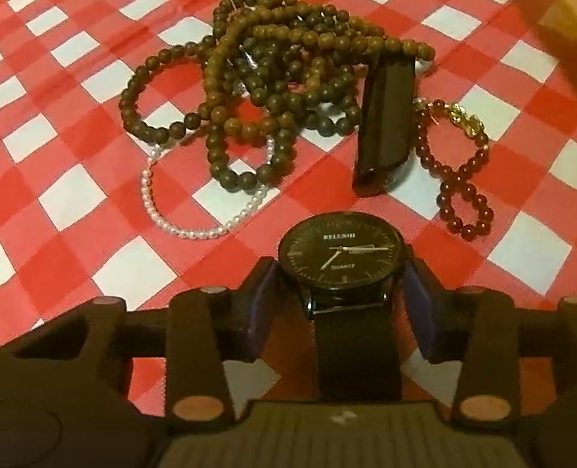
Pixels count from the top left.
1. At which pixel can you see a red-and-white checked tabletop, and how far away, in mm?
column 27, row 48, 277 mm
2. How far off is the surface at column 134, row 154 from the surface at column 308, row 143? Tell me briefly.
Roughly 81 mm.
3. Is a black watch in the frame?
yes
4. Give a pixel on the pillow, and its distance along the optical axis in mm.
This image doesn't seem to have a pillow in it.
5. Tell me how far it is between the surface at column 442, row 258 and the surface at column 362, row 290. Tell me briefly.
Roughly 55 mm in a straight line.
